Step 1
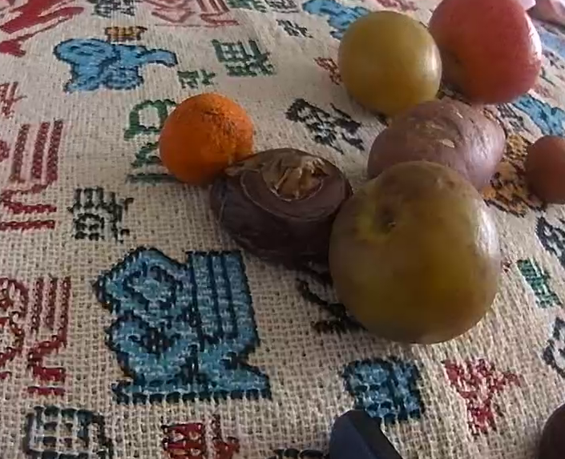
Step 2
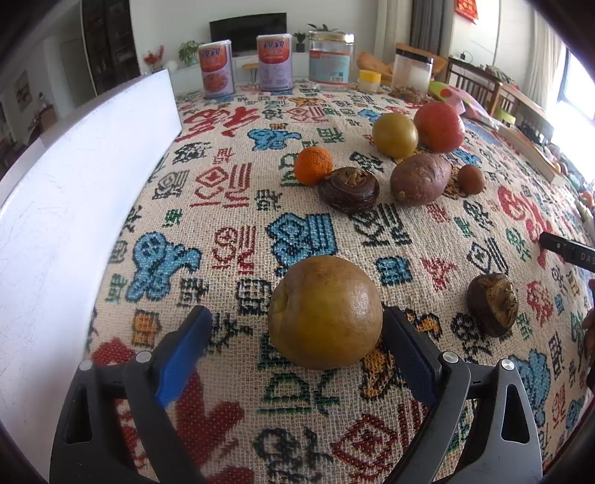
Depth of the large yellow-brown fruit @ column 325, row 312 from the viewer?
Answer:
In camera coordinates, the large yellow-brown fruit @ column 325, row 312 has a depth of 7.7 centimetres.
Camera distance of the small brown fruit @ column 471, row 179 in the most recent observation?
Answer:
The scene depth at the small brown fruit @ column 471, row 179 in the most recent observation is 16.8 centimetres.
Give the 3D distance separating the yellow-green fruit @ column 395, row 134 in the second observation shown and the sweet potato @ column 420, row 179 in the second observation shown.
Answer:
Going straight from the yellow-green fruit @ column 395, row 134 in the second observation shown to the sweet potato @ column 420, row 179 in the second observation shown covers 7.6 centimetres.
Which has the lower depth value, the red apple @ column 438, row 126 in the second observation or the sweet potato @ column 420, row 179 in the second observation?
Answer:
Measured from the camera, the closer of the red apple @ column 438, row 126 in the second observation and the sweet potato @ column 420, row 179 in the second observation is the sweet potato.
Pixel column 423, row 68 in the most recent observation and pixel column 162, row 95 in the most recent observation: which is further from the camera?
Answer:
Of pixel column 423, row 68 in the most recent observation and pixel column 162, row 95 in the most recent observation, the more distant from the viewpoint is pixel column 423, row 68 in the most recent observation.
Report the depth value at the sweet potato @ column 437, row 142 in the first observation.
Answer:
The sweet potato @ column 437, row 142 in the first observation lies at roughly 15.5 centimetres from the camera.
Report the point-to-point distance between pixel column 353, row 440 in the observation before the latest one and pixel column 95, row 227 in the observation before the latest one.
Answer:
Measured point to point, pixel column 353, row 440 in the observation before the latest one and pixel column 95, row 227 in the observation before the latest one are 10.0 centimetres apart.
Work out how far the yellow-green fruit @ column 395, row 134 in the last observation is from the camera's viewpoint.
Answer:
The distance between the lens and the yellow-green fruit @ column 395, row 134 in the last observation is 18.5 centimetres.
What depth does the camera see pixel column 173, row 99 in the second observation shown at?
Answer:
Judging by eye, pixel column 173, row 99 in the second observation shown is 22.7 centimetres from the camera.
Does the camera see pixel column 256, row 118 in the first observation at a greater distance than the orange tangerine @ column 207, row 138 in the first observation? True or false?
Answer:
true
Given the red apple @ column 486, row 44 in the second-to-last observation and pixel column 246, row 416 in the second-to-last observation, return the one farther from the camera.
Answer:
Of the red apple @ column 486, row 44 in the second-to-last observation and pixel column 246, row 416 in the second-to-last observation, the one farther from the camera is the red apple @ column 486, row 44 in the second-to-last observation.
